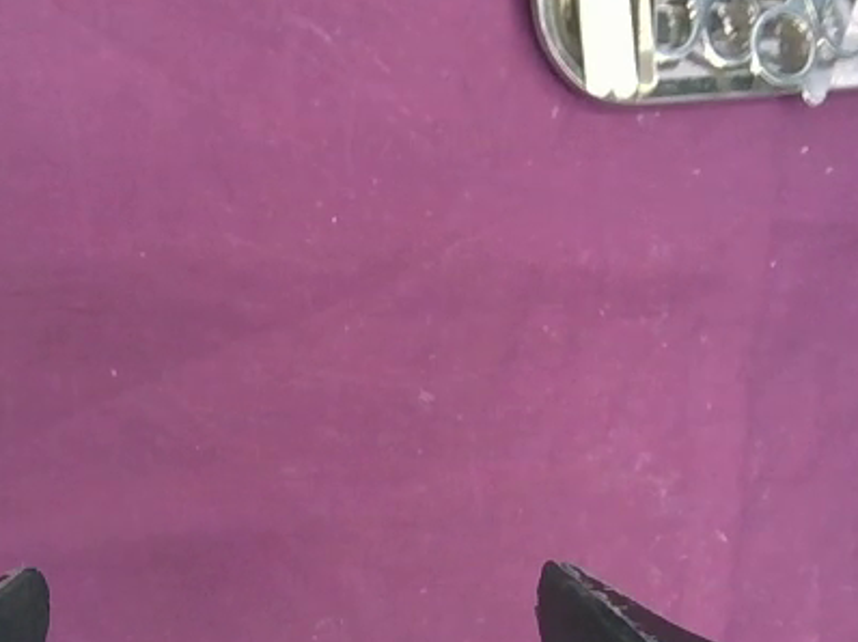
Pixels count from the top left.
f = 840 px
The cloth at pixel <298, 322>: still ahead of the fingertips after they advance 100 millimetres in the direction they face? (Y/N) Y
